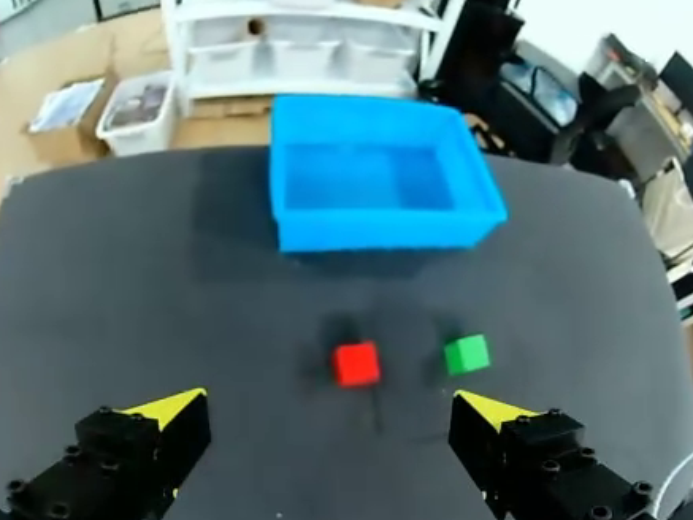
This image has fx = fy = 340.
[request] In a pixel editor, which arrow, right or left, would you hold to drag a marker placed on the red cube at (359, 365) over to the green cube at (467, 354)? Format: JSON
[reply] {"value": "right"}
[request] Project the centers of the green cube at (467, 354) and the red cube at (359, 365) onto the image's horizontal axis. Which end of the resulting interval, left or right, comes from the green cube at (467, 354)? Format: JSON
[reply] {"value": "right"}
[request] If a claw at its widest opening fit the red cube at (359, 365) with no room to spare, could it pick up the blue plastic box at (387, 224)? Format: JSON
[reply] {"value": "no"}
